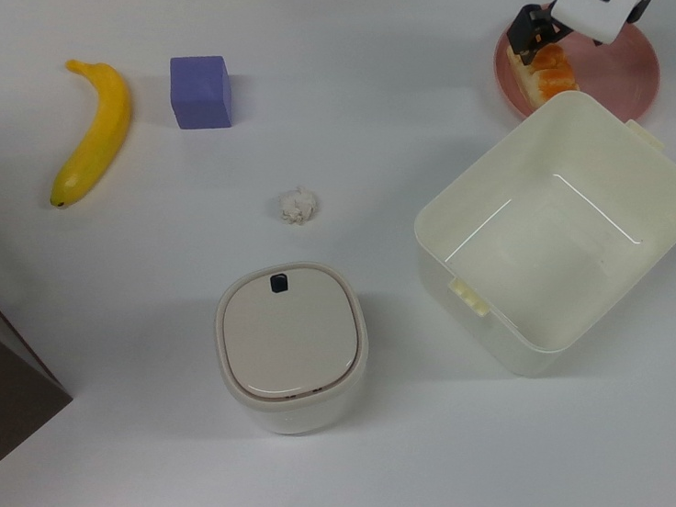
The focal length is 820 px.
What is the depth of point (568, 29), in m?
0.862
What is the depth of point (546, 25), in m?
0.884
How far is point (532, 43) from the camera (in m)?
0.892
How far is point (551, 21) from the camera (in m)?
0.852
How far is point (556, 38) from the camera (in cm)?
87.3
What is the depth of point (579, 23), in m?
0.744
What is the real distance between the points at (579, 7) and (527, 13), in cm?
11.0
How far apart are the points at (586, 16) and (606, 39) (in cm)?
2.9
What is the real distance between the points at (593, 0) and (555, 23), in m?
0.114
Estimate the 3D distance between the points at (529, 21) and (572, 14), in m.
0.105
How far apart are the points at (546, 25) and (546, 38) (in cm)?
1.5
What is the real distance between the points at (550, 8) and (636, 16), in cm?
11.4
